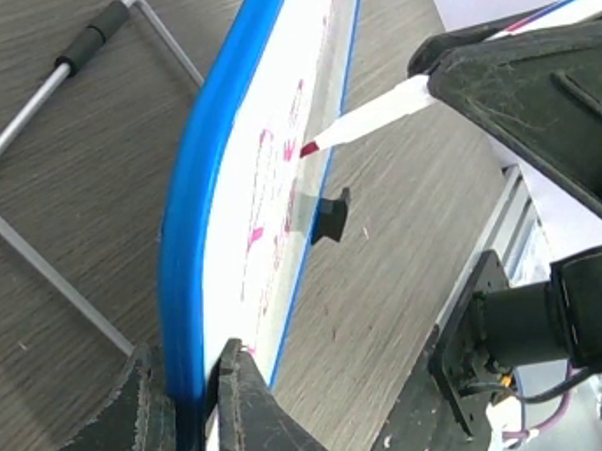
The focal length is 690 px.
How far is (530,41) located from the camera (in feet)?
0.711

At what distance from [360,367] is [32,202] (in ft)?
0.798

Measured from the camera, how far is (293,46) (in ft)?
0.509

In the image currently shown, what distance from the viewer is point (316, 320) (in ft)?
1.324

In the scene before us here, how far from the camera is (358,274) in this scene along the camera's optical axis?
0.460 metres

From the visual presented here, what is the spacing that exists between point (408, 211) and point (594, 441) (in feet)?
1.420

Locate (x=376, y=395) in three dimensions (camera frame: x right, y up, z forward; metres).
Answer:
(0.047, -0.108, 0.437)

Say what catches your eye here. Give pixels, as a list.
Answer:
- bent wire stand (16, 125)

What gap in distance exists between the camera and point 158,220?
0.313 metres

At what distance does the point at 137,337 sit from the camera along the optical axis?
0.282m

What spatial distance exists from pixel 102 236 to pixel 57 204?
0.024 meters

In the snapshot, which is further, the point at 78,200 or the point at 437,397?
the point at 437,397

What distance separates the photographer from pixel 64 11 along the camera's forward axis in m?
0.301

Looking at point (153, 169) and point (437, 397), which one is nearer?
point (153, 169)

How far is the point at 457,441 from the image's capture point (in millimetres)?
509

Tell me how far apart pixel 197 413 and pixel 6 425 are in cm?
13.7

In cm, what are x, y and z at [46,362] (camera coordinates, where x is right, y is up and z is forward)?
(-9.3, -5.0, 24.1)
